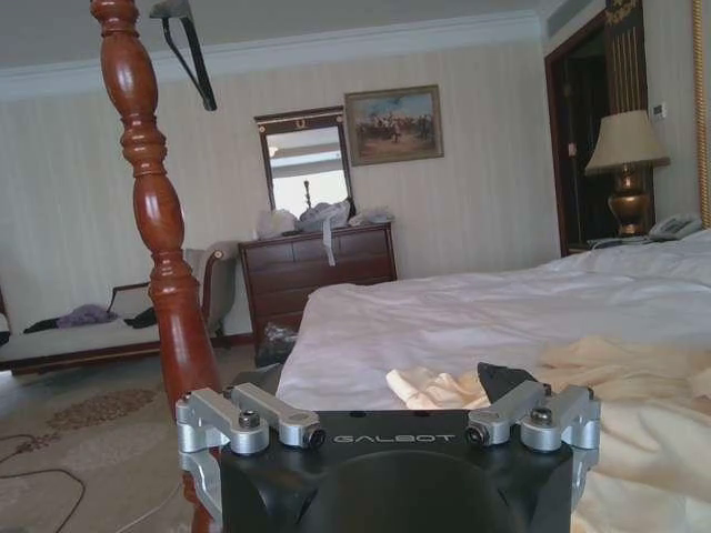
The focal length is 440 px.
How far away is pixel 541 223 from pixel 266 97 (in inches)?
104.71

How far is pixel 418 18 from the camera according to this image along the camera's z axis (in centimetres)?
358.3

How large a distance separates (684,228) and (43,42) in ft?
14.17

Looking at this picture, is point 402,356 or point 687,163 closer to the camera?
point 402,356

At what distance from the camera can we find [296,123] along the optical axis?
12.040ft

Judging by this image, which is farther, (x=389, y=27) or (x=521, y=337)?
(x=389, y=27)

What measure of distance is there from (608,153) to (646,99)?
1.667ft

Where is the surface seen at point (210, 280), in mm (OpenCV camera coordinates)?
(-1034, 54, 3068)

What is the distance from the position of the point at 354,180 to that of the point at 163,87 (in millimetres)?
1770

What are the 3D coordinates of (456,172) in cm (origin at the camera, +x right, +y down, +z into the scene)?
(86.4, -88.1, 385.0)

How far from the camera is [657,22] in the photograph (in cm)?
251.3

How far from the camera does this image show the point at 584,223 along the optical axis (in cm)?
377.8

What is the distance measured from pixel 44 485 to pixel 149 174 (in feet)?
5.74

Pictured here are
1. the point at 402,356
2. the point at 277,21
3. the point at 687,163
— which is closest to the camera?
the point at 402,356

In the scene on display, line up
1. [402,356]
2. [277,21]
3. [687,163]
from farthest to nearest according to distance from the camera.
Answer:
[277,21] → [687,163] → [402,356]

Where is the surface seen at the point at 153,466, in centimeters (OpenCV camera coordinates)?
(-86.2, 82.2, 183.5)

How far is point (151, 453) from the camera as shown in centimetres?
196.7

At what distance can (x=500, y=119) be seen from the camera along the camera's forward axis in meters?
3.83

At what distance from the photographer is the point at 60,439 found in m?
2.26

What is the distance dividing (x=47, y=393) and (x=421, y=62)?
12.735 feet

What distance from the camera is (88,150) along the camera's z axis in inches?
143.45

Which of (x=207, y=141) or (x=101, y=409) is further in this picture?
(x=207, y=141)

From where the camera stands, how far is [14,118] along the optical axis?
3.58 meters
